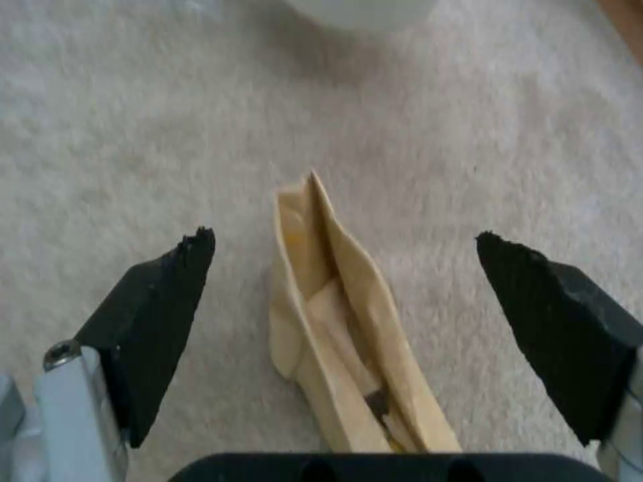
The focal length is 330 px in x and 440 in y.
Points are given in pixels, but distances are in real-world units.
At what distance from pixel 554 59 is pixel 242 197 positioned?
1.842 feet

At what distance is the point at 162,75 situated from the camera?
10.02 inches

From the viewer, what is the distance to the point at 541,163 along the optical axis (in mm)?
398

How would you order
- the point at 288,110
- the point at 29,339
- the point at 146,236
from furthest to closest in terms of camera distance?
the point at 288,110 > the point at 146,236 > the point at 29,339

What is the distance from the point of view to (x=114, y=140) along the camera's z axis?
0.724 feet

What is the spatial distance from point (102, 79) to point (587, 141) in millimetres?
590

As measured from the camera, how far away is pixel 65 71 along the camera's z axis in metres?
0.228

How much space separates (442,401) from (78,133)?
28.6cm

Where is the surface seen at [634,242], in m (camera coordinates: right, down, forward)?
(0.394, 0.000, 0.408)

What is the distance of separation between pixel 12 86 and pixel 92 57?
0.163 ft

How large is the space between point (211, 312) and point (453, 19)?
0.447m

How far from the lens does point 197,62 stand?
0.887 feet

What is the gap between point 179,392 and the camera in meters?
0.180

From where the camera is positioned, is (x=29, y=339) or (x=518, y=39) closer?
(x=29, y=339)

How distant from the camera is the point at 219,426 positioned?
0.592 ft

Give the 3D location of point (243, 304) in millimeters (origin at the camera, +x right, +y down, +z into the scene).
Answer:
(-51, 30, 210)

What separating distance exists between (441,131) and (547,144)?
17.8cm

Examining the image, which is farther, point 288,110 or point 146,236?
point 288,110

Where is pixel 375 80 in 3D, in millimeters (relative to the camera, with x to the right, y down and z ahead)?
(56, -127, 342)

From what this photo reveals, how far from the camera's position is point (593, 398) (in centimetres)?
7.8

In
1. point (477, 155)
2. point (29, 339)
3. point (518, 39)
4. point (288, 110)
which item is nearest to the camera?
point (29, 339)

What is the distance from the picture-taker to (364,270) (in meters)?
0.191

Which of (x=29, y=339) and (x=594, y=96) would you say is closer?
(x=29, y=339)
